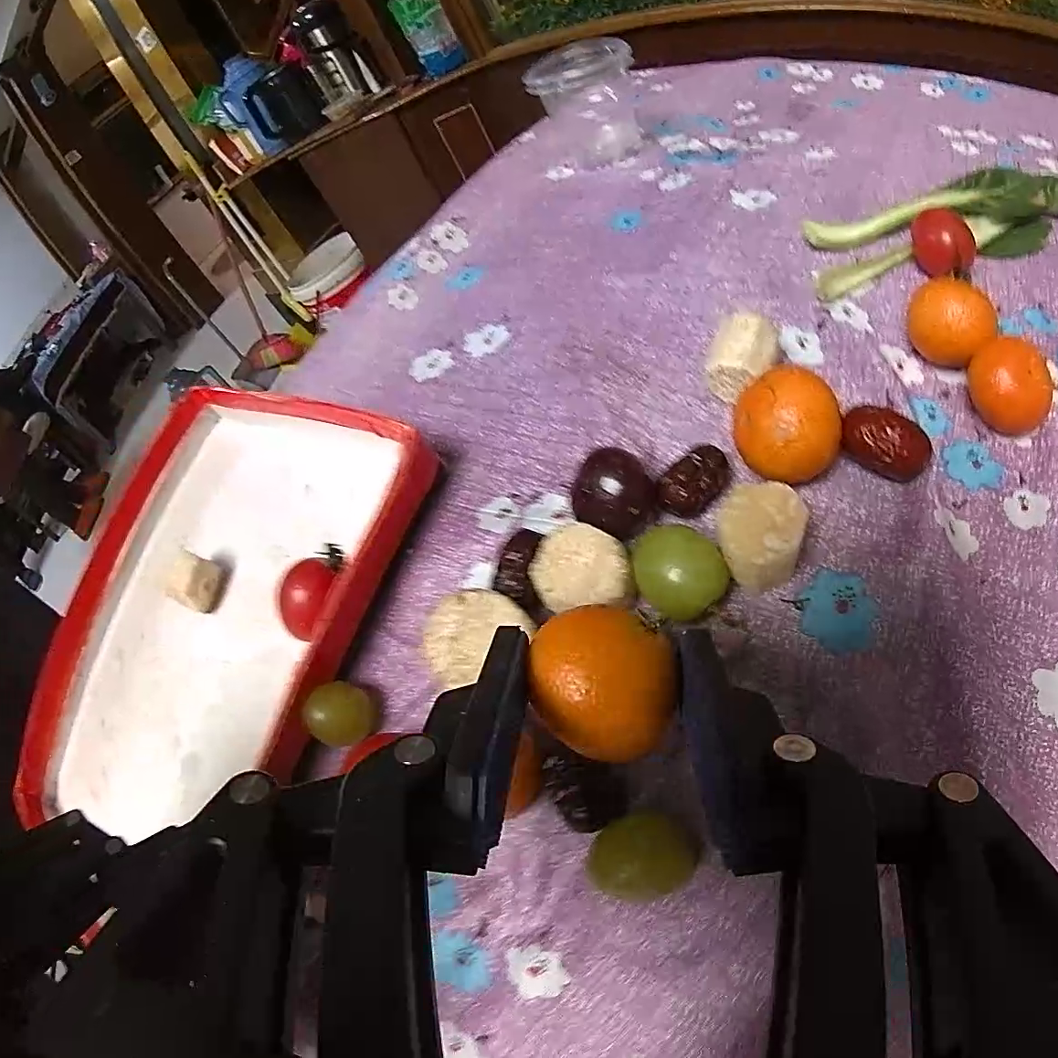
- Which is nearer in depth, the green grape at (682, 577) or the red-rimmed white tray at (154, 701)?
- the green grape
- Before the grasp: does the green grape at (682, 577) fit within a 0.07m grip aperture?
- yes
